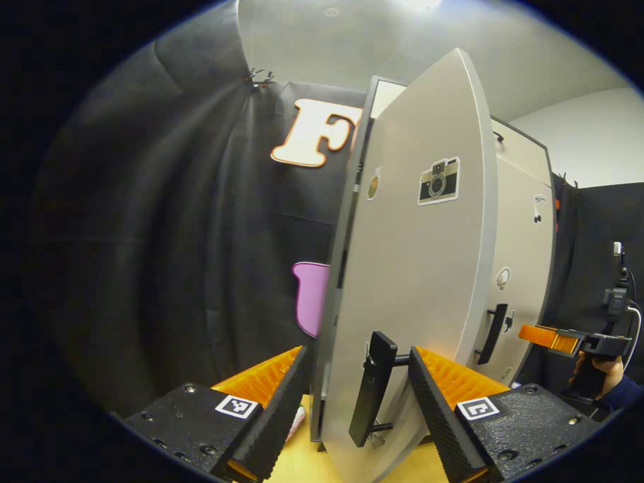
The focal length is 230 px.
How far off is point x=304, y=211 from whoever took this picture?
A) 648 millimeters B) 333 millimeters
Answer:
A
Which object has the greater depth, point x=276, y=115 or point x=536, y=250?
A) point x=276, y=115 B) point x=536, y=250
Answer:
A
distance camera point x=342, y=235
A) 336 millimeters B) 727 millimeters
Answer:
A
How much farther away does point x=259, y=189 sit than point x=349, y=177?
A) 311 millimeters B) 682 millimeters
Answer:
A
